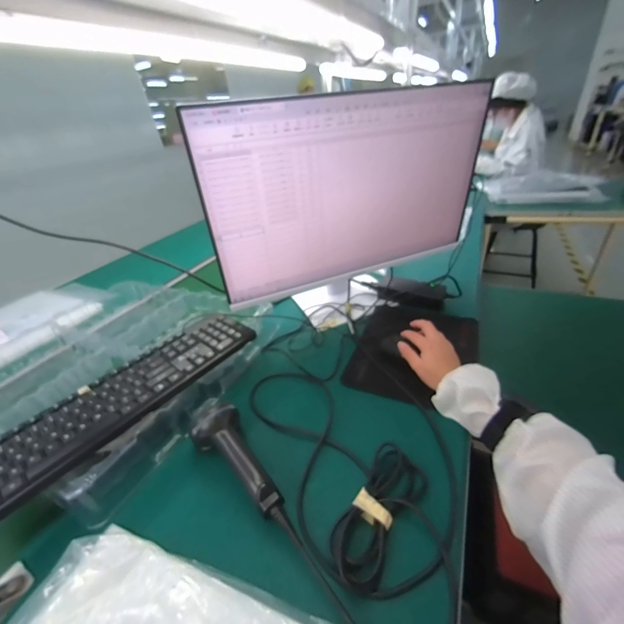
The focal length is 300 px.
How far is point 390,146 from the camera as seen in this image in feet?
1.777

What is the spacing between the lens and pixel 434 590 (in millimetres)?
288

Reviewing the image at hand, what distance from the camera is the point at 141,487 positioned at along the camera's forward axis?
40.5 centimetres

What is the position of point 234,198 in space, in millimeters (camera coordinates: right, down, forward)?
(-119, -175, 467)

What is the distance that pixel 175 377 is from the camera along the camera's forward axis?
1.494 feet

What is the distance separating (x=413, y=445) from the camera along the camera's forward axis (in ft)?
1.357

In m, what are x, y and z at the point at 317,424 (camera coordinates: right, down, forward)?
(0.007, 0.165, 0.446)

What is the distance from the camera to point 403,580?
0.296 m

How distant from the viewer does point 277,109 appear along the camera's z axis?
434mm

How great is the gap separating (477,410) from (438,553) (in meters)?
0.176

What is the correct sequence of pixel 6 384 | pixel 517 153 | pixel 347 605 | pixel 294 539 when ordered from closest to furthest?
1. pixel 347 605
2. pixel 294 539
3. pixel 6 384
4. pixel 517 153

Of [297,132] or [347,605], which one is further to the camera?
[297,132]

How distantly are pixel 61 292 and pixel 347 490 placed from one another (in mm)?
1111

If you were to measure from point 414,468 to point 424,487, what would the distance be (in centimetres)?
2.7

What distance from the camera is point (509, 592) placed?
0.685 m

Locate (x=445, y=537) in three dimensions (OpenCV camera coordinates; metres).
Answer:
(0.138, 0.232, 0.313)

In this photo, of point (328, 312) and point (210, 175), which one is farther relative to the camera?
point (328, 312)

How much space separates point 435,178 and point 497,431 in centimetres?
48.1

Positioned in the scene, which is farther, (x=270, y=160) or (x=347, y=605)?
(x=270, y=160)

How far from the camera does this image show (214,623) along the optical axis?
280 millimetres

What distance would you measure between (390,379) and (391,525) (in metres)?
0.222

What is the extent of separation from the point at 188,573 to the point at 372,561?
0.617ft

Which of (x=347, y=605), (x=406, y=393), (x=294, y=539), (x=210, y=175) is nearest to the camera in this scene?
(x=347, y=605)
